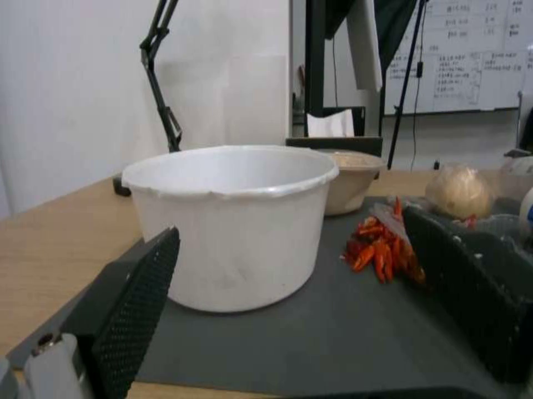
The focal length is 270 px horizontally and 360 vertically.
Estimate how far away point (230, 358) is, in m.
0.20
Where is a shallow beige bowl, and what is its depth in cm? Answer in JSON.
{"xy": [358, 167], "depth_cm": 39.7}
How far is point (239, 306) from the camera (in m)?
0.24
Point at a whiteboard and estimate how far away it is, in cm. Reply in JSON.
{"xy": [478, 40], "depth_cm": 206.8}
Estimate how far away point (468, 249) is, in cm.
8.7
